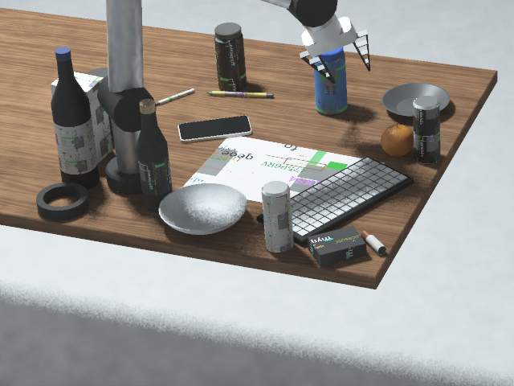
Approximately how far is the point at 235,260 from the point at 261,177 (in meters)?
0.27

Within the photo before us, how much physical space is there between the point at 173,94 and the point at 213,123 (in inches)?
6.89

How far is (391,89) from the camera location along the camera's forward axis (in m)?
4.03

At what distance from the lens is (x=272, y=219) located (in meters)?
3.52

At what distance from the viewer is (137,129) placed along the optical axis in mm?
3717

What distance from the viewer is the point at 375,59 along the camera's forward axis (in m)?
4.19

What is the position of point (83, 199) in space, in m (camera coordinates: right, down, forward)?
(-0.344, 0.012, 3.737)

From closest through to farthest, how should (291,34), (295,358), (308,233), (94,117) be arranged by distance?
(308,233) → (94,117) → (295,358) → (291,34)

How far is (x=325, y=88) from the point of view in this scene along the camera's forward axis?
3.96 meters

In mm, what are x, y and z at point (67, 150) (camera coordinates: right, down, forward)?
(-378, -84, 3760)

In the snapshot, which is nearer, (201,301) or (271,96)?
(271,96)

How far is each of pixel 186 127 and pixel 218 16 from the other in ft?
8.15

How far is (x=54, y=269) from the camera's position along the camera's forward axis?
519.3 centimetres

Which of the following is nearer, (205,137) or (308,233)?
(308,233)

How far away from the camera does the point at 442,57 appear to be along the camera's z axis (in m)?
6.07

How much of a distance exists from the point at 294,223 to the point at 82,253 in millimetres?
1723

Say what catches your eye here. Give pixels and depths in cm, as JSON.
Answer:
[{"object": "pen", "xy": [175, 96], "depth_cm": 409.6}, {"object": "box", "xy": [336, 246], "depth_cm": 352.6}]

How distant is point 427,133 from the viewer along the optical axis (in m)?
3.76
